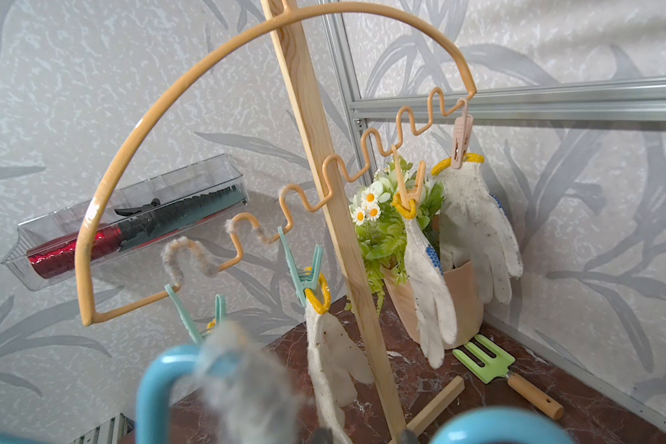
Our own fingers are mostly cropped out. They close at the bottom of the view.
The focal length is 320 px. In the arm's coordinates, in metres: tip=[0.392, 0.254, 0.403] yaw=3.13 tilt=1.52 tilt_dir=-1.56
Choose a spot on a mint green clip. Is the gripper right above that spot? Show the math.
Mint green clip: pixel (306, 280)
Where the gripper would land: below the image
Error right in the image ≈ -0.071 m
Error up in the image ≈ 0.190 m
Image right, in the arm's axes = (cos(yaw), sin(yaw)) = (cos(3.13), sin(3.13)) = (-1.000, 0.012)
Image up, in the arm's axes = (-sin(yaw), cos(yaw)) = (-0.012, -1.000)
Move = error right × image right + error up × image up = -0.071 × (-1.000, 0.012) + 0.190 × (-0.012, -1.000) = (0.069, -0.191) m
Target = tip + move = (0.392, 0.254) + (0.069, -0.191) = (0.461, 0.063) m
Length of the move = √(0.069² + (-0.191)²) = 0.203 m
Lined up (within 0.02 m)? 0.203 ≥ 0.02, so no
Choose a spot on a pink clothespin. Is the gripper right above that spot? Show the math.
Pink clothespin: pixel (463, 124)
Where the gripper would land: below the image
Error right in the image ≈ 0.118 m
Error up in the image ≈ 0.346 m
Image right, in the arm's axes = (cos(yaw), sin(yaw)) = (cos(3.13), sin(3.13)) = (-1.000, 0.012)
Image up, in the arm's axes = (-sin(yaw), cos(yaw)) = (-0.012, -1.000)
Move = error right × image right + error up × image up = 0.118 × (-1.000, 0.012) + 0.346 × (-0.012, -1.000) = (-0.122, -0.345) m
Target = tip + move = (0.392, 0.254) + (-0.122, -0.345) = (0.270, -0.091) m
Length of the move = √((-0.122)² + (-0.345)²) = 0.366 m
Lined up (within 0.02 m)? 0.366 ≥ 0.02, so no
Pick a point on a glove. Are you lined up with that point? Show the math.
Glove: pixel (475, 229)
Where the gripper would land: below the image
Error right in the image ≈ 0.120 m
Error up in the image ≈ 0.345 m
Image right, in the arm's axes = (cos(yaw), sin(yaw)) = (cos(3.13), sin(3.13)) = (-1.000, 0.012)
Image up, in the arm's axes = (-sin(yaw), cos(yaw)) = (-0.012, -1.000)
Move = error right × image right + error up × image up = 0.120 × (-1.000, 0.012) + 0.345 × (-0.012, -1.000) = (-0.124, -0.344) m
Target = tip + move = (0.392, 0.254) + (-0.124, -0.344) = (0.268, -0.090) m
Length of the move = √((-0.124)² + (-0.344)²) = 0.366 m
Lined up (within 0.02 m)? 0.366 ≥ 0.02, so no
